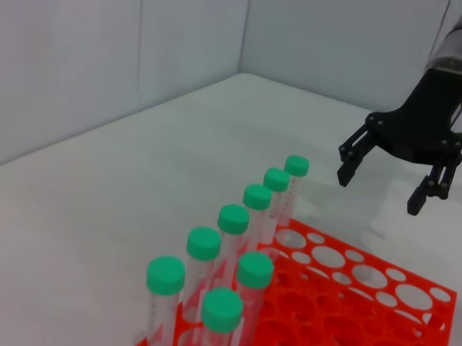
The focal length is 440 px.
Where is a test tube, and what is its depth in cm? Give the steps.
Position in the image: (221, 306)
Edges: (201, 316), (240, 317)
Apparent span = √((240 − 201)² + (317 − 316)²) = 39 px
Real span ≈ 2.0 cm
Distance from the camera = focal length × real span ÷ apparent span = 440 × 2.0 ÷ 39 = 22.6 cm
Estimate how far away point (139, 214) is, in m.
0.481
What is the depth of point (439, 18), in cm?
81.5
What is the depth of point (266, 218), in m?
0.363
